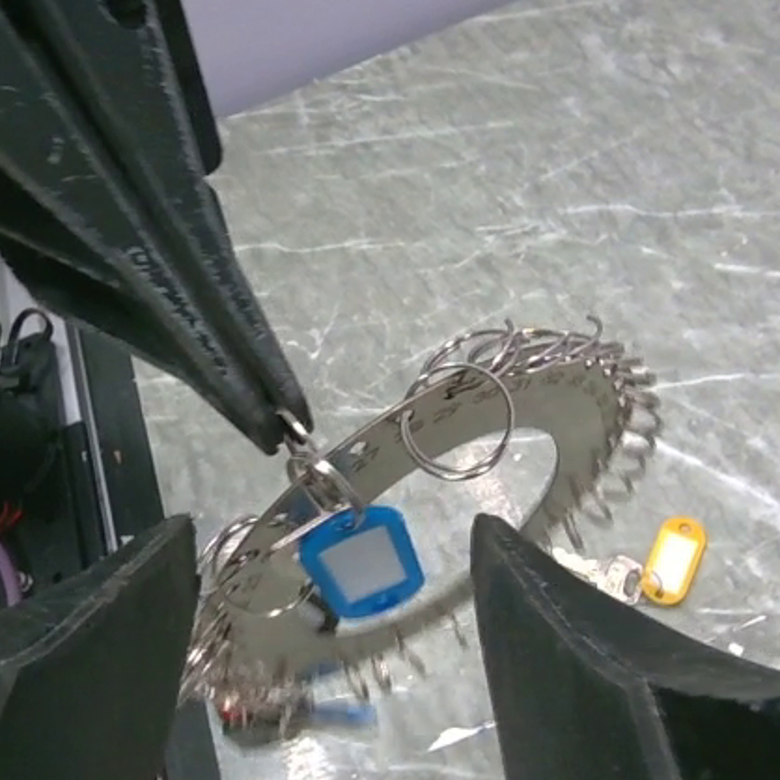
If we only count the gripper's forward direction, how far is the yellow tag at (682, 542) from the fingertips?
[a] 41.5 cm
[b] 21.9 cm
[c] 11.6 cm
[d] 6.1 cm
c
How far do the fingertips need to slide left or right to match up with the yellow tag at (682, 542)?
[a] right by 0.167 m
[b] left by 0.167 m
a
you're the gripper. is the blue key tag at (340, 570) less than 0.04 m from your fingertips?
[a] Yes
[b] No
a
